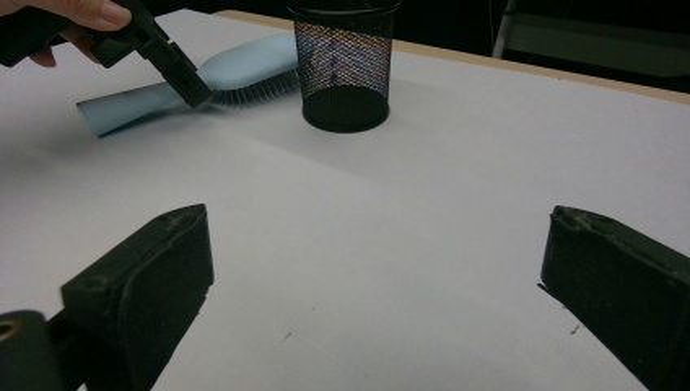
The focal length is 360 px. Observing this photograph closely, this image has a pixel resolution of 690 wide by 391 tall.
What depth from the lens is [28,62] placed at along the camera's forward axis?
436mm

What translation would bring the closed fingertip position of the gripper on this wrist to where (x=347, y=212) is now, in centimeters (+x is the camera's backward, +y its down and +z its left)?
(-12.8, 0.6, 0.7)

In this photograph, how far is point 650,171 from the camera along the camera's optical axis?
270mm

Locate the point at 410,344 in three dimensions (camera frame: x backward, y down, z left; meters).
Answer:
(-0.173, 0.074, -0.033)

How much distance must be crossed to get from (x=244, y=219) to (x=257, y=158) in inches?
2.65

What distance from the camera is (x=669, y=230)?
0.741 feet

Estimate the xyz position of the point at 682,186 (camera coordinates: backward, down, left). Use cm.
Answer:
(-25.7, -0.6, -24.8)

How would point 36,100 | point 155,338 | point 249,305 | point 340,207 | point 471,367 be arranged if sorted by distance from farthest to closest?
1. point 36,100
2. point 340,207
3. point 249,305
4. point 471,367
5. point 155,338

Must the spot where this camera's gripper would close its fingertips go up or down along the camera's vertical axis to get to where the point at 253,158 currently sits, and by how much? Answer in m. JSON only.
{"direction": "up", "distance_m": 0.035}

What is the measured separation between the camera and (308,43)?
271 mm

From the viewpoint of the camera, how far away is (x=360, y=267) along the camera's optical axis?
206 mm

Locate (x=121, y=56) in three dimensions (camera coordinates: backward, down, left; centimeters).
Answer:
(-28.4, -11.2, 18.0)

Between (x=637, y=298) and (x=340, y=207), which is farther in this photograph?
(x=340, y=207)

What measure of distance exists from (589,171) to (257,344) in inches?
10.53

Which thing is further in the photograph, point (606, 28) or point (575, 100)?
point (606, 28)

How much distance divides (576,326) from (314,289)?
13.6 cm

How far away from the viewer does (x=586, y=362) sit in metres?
0.17

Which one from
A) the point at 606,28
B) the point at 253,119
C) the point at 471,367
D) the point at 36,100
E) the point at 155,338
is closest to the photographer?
the point at 155,338

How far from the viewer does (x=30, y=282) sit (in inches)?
7.91

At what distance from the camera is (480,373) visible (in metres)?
0.16

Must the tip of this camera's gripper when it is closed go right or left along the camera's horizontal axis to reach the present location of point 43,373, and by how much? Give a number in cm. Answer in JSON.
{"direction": "left", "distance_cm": 4.6}

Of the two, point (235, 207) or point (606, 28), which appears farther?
point (606, 28)

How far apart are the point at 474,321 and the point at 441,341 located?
0.02 meters

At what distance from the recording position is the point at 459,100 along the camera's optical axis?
35.7 cm

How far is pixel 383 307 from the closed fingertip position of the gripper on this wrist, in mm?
93

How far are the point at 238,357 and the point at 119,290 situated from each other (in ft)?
0.43

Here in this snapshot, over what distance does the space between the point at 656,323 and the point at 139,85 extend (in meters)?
0.46
